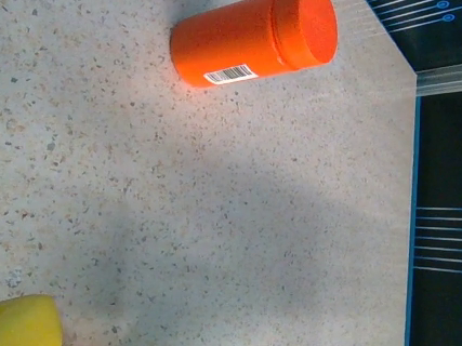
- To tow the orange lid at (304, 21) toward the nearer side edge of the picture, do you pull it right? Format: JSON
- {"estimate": "yes"}
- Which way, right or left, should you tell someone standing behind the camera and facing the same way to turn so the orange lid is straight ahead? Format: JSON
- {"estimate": "right"}
